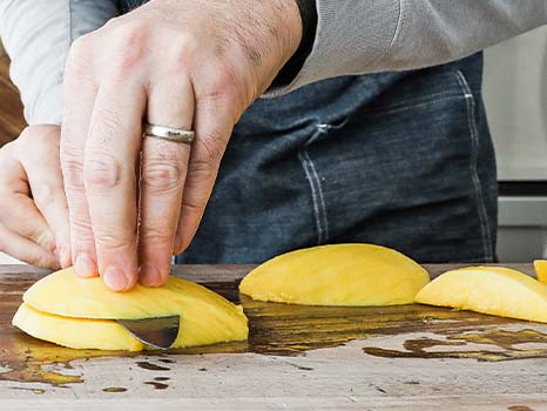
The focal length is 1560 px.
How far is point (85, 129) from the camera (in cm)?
67.0
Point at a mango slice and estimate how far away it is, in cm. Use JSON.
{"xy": [99, 308], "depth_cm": 67.6}
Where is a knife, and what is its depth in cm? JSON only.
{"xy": [154, 330], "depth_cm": 67.4}
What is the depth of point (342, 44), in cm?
71.0
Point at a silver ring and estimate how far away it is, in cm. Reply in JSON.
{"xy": [169, 134], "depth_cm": 64.7}
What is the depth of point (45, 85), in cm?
92.6
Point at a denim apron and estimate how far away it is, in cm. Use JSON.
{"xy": [360, 172], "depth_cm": 100.2}
